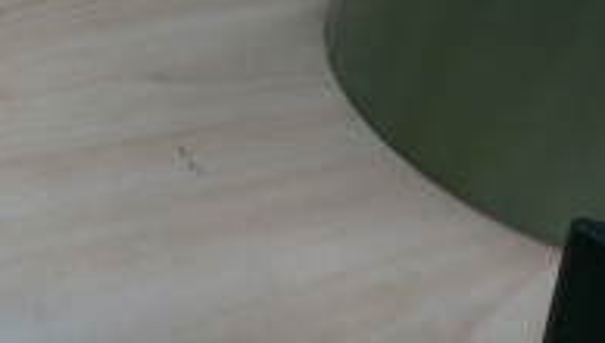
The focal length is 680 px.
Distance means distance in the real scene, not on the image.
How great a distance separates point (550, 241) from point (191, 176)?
94 mm

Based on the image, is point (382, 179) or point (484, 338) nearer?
point (484, 338)

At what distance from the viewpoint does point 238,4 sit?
0.236 m

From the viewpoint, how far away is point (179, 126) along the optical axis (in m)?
0.185

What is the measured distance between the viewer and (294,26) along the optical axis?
0.234 metres

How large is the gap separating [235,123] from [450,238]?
65 millimetres

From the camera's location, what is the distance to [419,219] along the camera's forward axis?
183 mm

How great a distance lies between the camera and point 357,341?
15.0cm

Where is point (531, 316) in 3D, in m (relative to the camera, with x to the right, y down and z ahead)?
(0.053, 0.035, 0.169)

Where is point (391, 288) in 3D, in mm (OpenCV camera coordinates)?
(20, 28, 164)

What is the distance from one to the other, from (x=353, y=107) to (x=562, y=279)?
0.389 ft

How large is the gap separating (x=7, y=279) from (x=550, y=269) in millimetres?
133

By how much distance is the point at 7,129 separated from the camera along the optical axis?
0.167 metres

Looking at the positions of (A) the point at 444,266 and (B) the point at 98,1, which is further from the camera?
(B) the point at 98,1

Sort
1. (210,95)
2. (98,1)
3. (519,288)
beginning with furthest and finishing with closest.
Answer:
1. (98,1)
2. (210,95)
3. (519,288)

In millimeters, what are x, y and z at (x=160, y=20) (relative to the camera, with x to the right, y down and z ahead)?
(-46, -49, 219)

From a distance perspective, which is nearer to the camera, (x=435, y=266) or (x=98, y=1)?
(x=435, y=266)

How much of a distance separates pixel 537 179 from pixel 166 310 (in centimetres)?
9.7

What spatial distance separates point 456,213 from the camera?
0.617ft

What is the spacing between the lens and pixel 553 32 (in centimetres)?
15.9

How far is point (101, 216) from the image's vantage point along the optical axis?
0.155m

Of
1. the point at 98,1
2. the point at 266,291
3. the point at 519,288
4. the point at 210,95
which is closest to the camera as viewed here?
the point at 266,291

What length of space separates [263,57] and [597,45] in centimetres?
9.6
